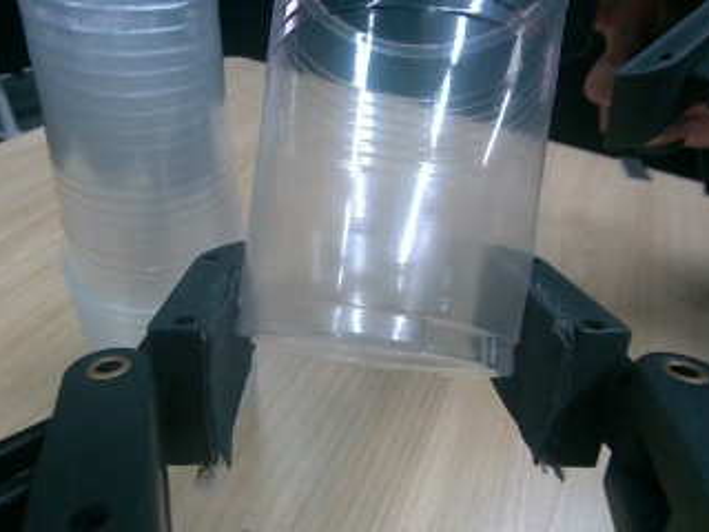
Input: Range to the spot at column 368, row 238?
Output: 76 millimetres
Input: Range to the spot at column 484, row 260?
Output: 80 millimetres
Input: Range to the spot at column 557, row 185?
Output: 452 millimetres
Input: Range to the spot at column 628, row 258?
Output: 372 millimetres
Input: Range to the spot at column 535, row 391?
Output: 85 millimetres
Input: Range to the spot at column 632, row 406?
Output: 72 millimetres
